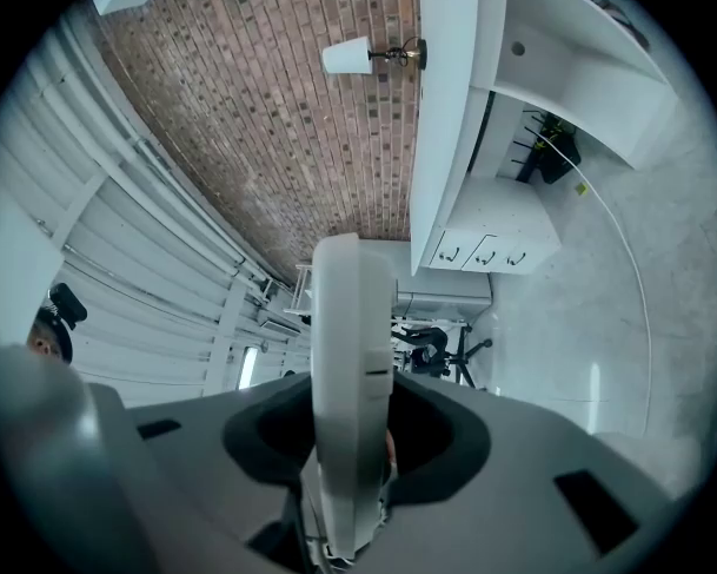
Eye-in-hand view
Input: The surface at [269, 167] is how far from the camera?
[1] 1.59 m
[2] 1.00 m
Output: 2
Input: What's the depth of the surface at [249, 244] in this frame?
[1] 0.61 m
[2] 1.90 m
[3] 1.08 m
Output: 2
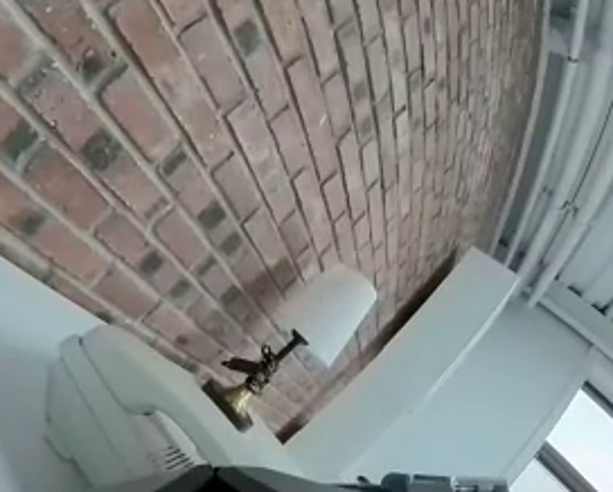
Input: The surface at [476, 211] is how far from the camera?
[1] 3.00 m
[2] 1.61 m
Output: 2
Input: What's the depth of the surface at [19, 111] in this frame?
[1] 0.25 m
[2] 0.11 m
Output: 1
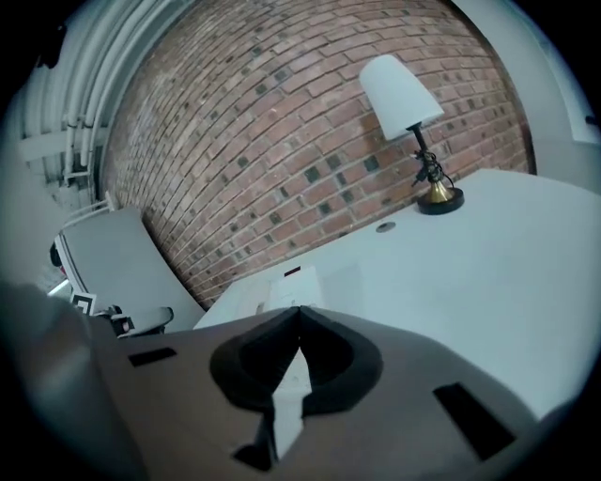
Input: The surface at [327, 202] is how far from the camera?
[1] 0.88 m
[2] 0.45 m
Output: 2
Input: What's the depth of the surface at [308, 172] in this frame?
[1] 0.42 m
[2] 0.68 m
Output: 1
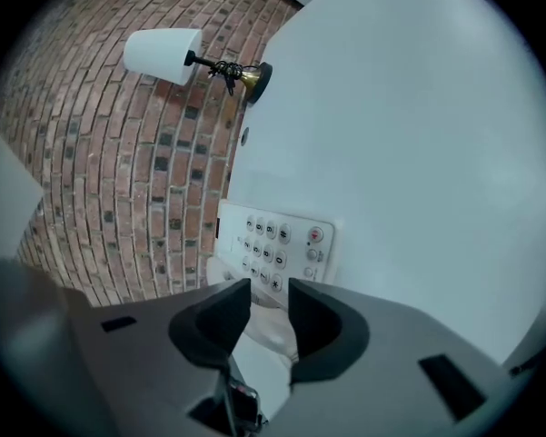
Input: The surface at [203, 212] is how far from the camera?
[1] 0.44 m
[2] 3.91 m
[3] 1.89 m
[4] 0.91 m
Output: 1
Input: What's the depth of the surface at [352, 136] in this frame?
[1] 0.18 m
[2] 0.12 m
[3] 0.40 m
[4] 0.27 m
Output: 2
